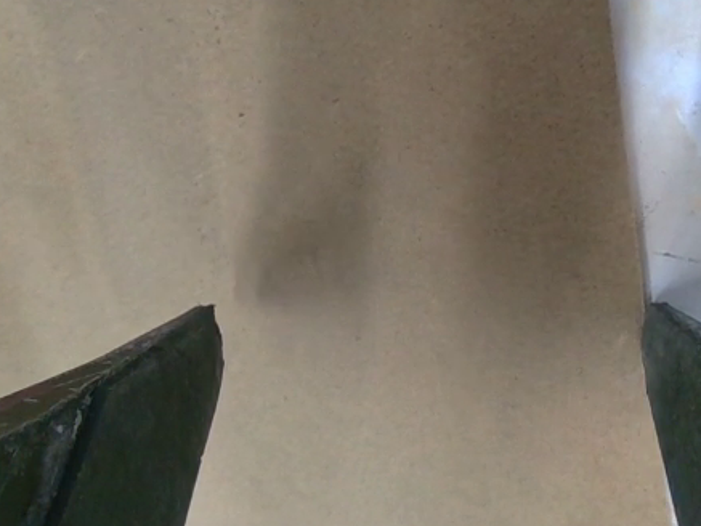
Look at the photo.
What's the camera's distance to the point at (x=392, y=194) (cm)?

14.4 centimeters.

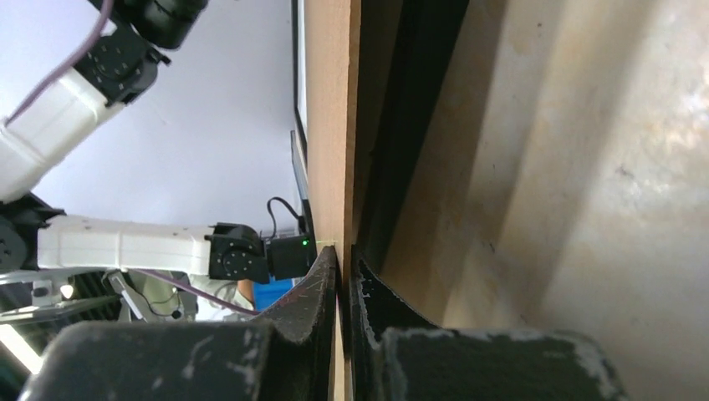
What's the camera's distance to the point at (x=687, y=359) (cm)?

6.1 centimeters.

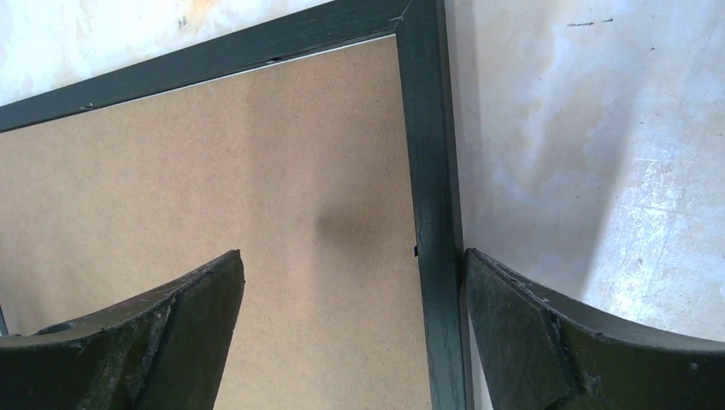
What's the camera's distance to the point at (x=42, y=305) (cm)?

33.1 centimeters.

